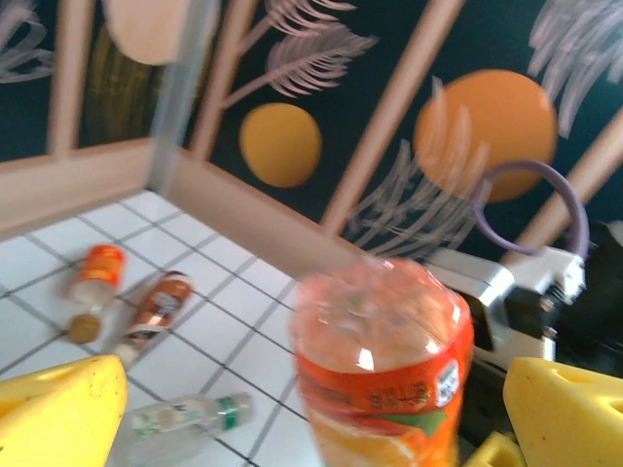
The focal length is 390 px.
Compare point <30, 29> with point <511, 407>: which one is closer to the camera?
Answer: It looks like point <511, 407> is nearer.
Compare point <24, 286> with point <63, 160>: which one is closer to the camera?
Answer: It looks like point <24, 286> is nearer.
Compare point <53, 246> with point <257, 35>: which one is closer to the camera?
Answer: It looks like point <53, 246> is nearer.
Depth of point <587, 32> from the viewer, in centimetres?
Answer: The depth is 58.0 cm.
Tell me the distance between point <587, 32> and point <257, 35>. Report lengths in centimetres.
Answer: My estimate is 55.8 cm.
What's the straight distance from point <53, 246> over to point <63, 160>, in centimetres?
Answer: Just about 15.9 cm.
